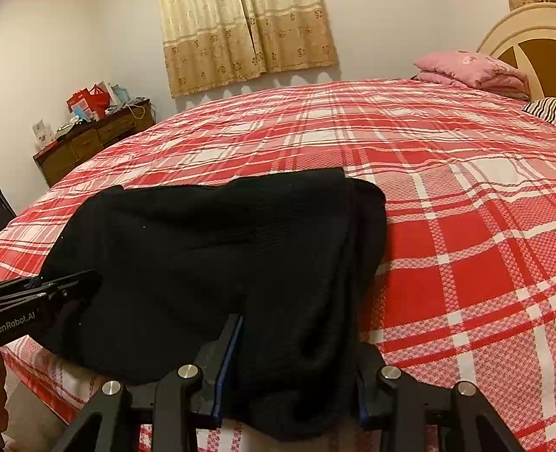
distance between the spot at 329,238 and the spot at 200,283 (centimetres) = 6.4
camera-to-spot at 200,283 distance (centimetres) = 12.2
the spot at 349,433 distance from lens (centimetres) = 7.4
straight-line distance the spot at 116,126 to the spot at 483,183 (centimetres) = 251.8
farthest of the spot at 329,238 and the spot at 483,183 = spot at 483,183
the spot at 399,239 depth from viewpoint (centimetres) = 14.1
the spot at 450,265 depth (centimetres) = 11.3
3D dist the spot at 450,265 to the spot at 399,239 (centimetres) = 3.5
